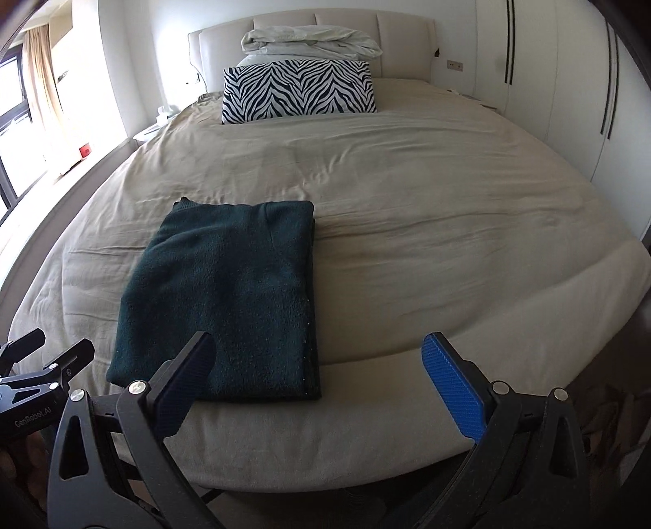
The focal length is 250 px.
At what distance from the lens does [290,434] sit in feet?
0.565

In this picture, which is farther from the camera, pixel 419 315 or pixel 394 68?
pixel 394 68

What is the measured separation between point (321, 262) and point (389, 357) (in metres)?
0.139

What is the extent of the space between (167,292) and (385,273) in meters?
0.254

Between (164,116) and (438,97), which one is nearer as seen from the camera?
(438,97)

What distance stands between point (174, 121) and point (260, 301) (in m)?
1.358

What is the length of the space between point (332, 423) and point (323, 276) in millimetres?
164

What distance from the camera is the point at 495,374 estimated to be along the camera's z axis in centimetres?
18.7

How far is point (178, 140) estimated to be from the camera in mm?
746

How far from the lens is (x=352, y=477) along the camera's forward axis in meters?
0.143

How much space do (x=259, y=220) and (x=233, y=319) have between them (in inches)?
5.62

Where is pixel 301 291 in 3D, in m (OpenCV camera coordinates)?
(-0.014, 0.026, 0.234)

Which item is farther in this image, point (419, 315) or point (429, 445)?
point (419, 315)

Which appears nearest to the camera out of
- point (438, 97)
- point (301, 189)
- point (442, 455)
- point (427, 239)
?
point (442, 455)

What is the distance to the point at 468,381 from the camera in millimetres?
66

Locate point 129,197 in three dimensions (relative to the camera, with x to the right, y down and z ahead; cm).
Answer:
(-46.5, -16.7, 48.0)

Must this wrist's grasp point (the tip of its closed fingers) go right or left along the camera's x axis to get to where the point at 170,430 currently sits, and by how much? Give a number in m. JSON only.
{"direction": "left", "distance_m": 0.048}

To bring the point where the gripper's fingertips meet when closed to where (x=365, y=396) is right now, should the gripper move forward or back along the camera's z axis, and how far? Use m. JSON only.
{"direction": "forward", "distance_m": 0.062}

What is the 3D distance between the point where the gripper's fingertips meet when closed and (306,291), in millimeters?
110

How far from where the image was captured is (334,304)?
264mm

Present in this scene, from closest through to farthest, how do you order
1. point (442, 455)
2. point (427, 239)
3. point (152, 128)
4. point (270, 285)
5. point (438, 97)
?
point (442, 455), point (270, 285), point (427, 239), point (438, 97), point (152, 128)

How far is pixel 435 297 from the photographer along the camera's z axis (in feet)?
0.851

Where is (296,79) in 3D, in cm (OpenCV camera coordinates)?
(-7.8, -71.4, 77.6)

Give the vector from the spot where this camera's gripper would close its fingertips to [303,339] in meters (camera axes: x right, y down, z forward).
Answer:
(-0.012, 0.028, 0.077)

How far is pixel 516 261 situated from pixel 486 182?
0.770 ft

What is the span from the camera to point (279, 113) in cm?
83.3

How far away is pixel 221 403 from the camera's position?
0.192 meters
